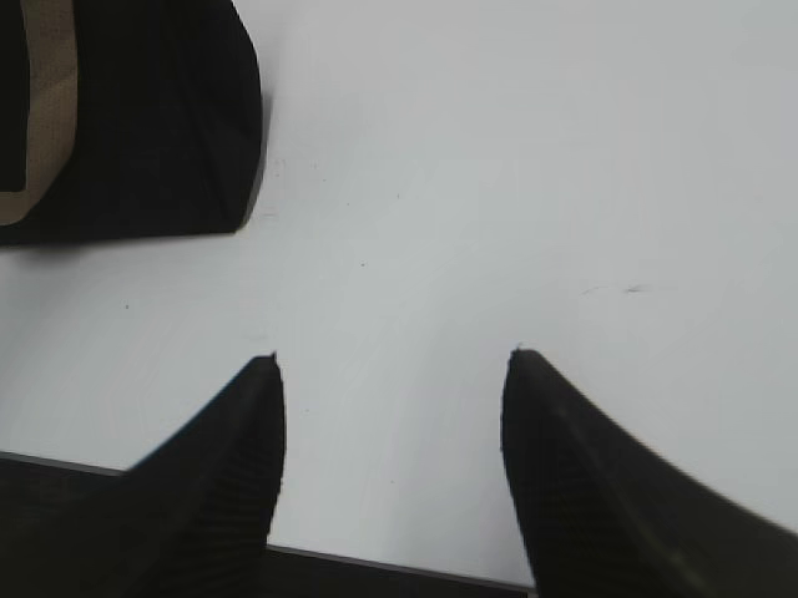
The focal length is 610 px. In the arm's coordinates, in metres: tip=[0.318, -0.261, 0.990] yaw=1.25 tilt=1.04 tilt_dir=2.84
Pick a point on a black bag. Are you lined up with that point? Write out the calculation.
Black bag: pixel (150, 111)
Going straight down, the gripper lands at: (407, 581)
Offset right in the image ≈ -0.140 m
Offset up in the image ≈ 0.234 m
Image right, in the arm's axes = (cos(yaw), sin(yaw)) = (cos(1.25), sin(1.25)) = (0.315, 0.949)
Image up, in the arm's axes = (-sin(yaw), cos(yaw)) = (-0.949, 0.315)
Move = offset right * image right + offset up * image up = -0.140 * (0.315, 0.949) + 0.234 * (-0.949, 0.315) = (-0.266, -0.059) m
Target = tip + move = (0.318, -0.261) + (-0.266, -0.059) = (0.052, -0.320) m
Length of the move = sqrt((-0.266)^2 + (-0.059)^2) = 0.272 m
Lined up (within 0.02 m)? 0.272 >= 0.02, so no
